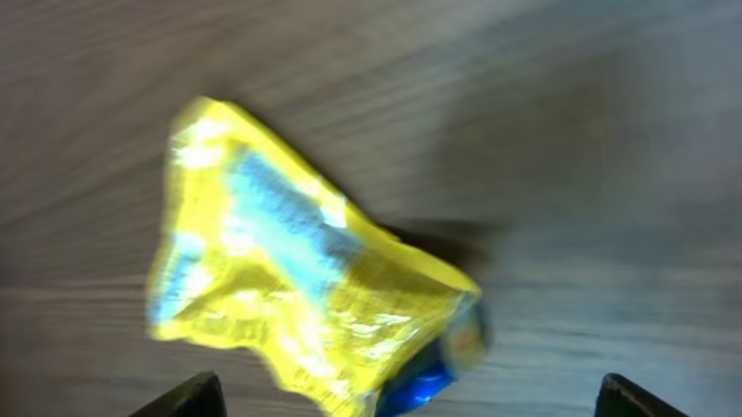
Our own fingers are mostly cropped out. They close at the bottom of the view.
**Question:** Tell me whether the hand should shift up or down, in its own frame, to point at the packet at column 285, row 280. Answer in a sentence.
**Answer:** For pointing at the packet at column 285, row 280, the required vertical shift in the tool frame is down.

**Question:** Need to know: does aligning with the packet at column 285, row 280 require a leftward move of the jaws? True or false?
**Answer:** true

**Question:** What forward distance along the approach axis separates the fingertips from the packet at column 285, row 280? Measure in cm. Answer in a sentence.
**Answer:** Moving straight along its axis, the tool tip reaches the level of the packet at column 285, row 280 after 11.6 cm.

